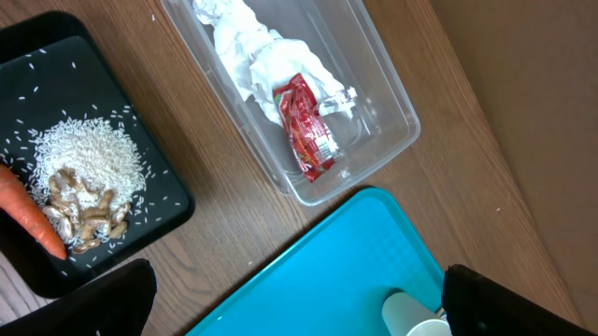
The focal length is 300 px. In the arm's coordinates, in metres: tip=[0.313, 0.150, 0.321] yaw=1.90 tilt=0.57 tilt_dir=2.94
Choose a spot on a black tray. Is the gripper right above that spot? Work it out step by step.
Black tray: pixel (49, 42)
Going straight down, the gripper lands at: (222, 199)
Gap right in the picture ≈ -0.200 m
Gap up in the picture ≈ 0.184 m
Picture right, in the arm's axes = (cos(yaw), sin(yaw)) = (cos(1.90), sin(1.90)) = (-0.323, 0.946)
Picture up, in the arm's axes = (-sin(yaw), cos(yaw)) = (-0.946, -0.323)
Move = gap right × picture right + gap up × picture up = -0.200 × (-0.323, 0.946) + 0.184 × (-0.946, -0.323) = (-0.109, -0.249) m
Goal = tip + move = (0.313, 0.150) + (-0.109, -0.249) = (0.204, -0.099) m
Length of the move = √((-0.109)² + (-0.249)²) = 0.272 m
Lined up (within 0.02 m)? 0.272 ≥ 0.02, so no
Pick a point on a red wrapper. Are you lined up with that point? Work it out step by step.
Red wrapper: pixel (314, 146)
Going straight down, the gripper lands at: (222, 199)
Gap right in the picture ≈ 0.111 m
Gap up in the picture ≈ 0.072 m
Picture right, in the arm's axes = (cos(yaw), sin(yaw)) = (cos(1.90), sin(1.90)) = (-0.323, 0.946)
Picture up, in the arm's axes = (-sin(yaw), cos(yaw)) = (-0.946, -0.323)
Move = gap right × picture right + gap up × picture up = 0.111 × (-0.323, 0.946) + 0.072 × (-0.946, -0.323) = (-0.104, 0.082) m
Goal = tip + move = (0.313, 0.150) + (-0.104, 0.082) = (0.209, 0.232) m
Length of the move = √((-0.104)² + 0.082²) = 0.132 m
Lined up (within 0.02 m)? 0.132 ≥ 0.02, so no
